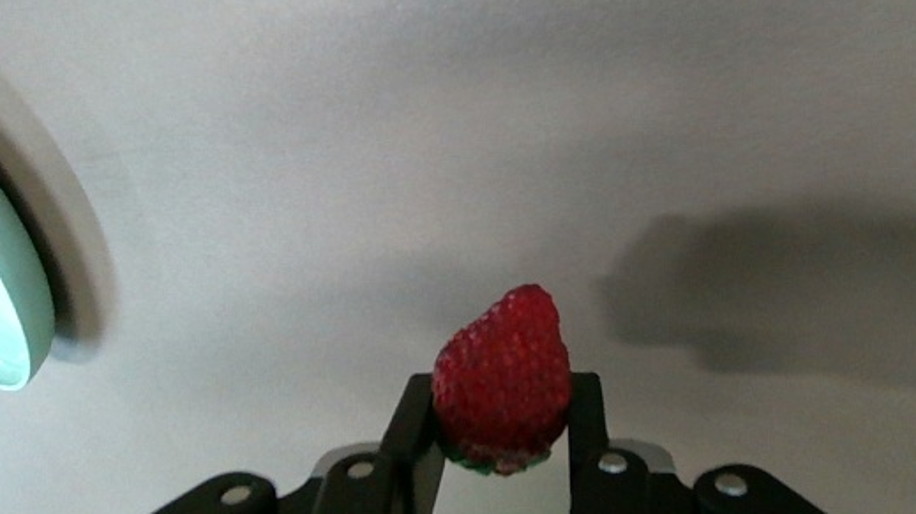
Ranking the strawberry @ (500,380) and the mint-green plate @ (18,309) by distance from the camera, which comes out farther? Format: JSON
=> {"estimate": "mint-green plate"}
